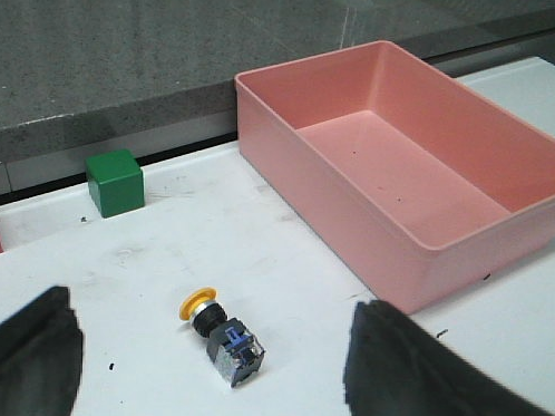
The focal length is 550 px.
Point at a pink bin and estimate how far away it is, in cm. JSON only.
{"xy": [421, 181], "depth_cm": 65.5}
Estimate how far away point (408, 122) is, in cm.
72.3
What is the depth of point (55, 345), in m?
0.10
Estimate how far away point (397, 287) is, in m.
0.48
